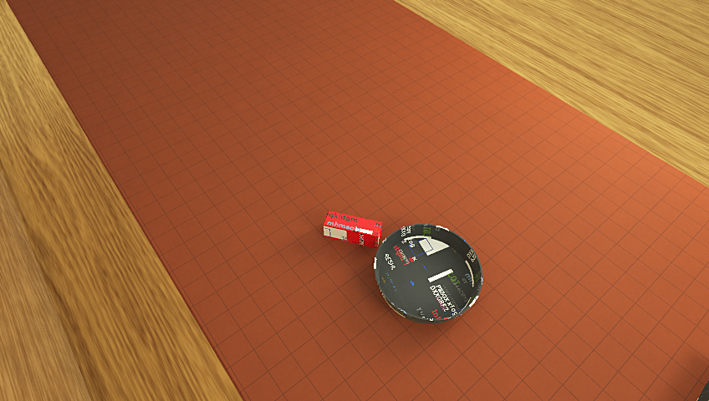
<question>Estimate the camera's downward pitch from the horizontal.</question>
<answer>53°</answer>
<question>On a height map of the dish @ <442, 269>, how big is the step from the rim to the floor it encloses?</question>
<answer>1.8 centimetres</answer>
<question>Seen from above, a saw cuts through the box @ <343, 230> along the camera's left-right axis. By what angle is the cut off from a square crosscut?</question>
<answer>76°</answer>
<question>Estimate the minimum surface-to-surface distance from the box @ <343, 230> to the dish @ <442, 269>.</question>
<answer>0.6 centimetres</answer>
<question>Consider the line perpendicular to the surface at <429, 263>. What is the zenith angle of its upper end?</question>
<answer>0°</answer>
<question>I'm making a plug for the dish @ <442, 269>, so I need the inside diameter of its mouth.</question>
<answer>9.9 centimetres</answer>
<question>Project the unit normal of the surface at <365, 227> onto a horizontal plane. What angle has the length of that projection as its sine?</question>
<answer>0°</answer>
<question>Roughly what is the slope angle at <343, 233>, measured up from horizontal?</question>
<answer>89°</answer>
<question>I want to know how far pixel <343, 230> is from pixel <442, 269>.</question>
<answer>10.7 centimetres</answer>
